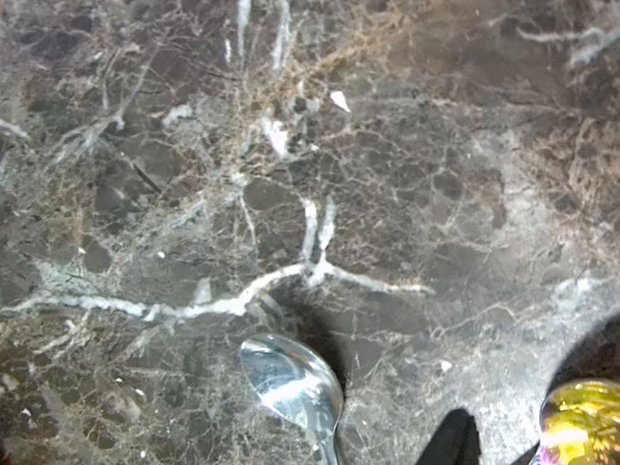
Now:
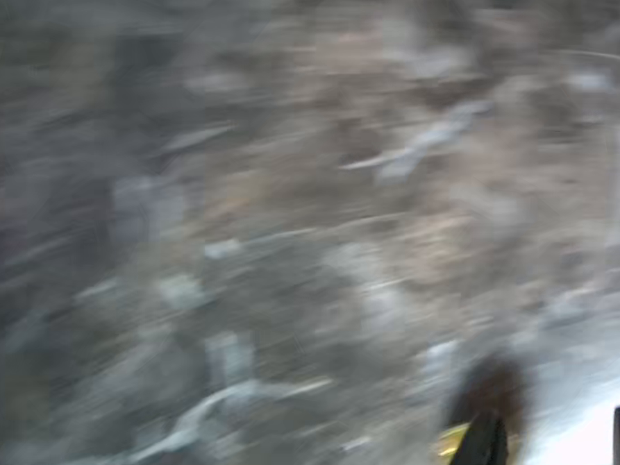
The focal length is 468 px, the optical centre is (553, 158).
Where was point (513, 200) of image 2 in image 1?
out of view
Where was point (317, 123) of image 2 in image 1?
out of view
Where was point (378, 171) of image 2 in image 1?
[560, 51]
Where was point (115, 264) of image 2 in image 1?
[210, 88]
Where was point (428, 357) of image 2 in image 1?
[561, 290]
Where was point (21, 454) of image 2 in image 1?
[59, 274]
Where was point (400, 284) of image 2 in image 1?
[551, 196]
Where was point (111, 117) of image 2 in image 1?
out of view
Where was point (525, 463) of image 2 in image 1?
out of view
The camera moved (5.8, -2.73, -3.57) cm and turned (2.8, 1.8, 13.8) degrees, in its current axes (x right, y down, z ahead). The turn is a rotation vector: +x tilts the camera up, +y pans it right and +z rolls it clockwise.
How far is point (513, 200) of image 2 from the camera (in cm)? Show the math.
In image 1: out of view, so can't triangulate
Depth by eye ≈ 17.1 cm
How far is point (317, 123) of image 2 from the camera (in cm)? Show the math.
In image 1: out of view, so can't triangulate
Depth by eye ≈ 18.1 cm
